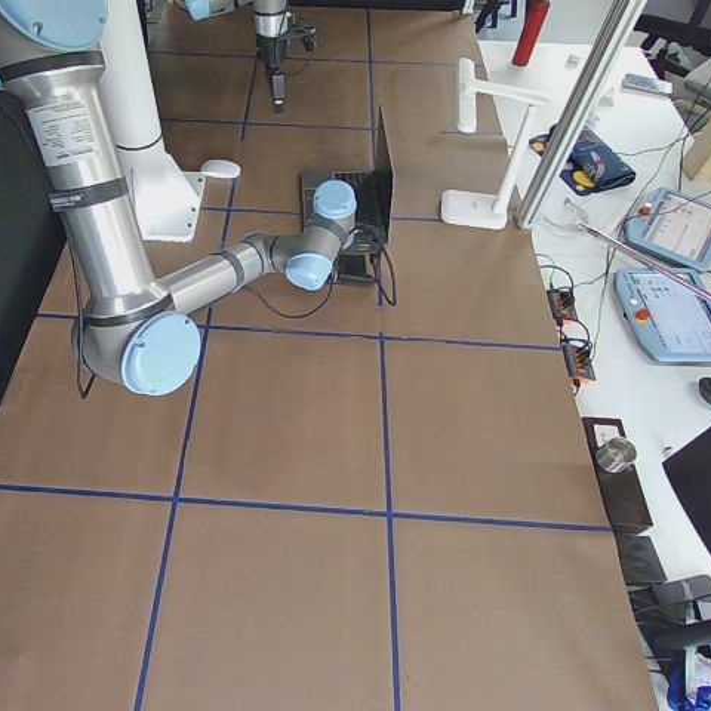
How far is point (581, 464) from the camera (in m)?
1.06
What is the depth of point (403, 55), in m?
1.96
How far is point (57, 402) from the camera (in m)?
1.15
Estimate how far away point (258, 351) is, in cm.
121.9
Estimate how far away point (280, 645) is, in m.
0.89
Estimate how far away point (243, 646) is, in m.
0.89
